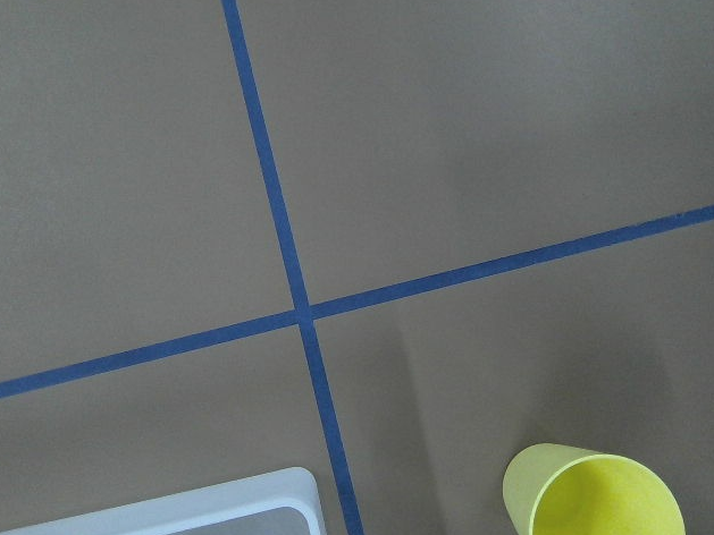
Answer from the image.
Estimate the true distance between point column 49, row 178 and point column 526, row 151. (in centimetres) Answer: ~32.5 cm
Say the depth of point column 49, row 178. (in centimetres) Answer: ~35.7 cm
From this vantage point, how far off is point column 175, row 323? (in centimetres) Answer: ~34.6 cm
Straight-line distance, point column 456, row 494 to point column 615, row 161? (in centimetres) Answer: ~24.8 cm
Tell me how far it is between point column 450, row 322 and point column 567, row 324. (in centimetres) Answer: ~7.7 cm
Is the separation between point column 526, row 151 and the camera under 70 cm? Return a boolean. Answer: true
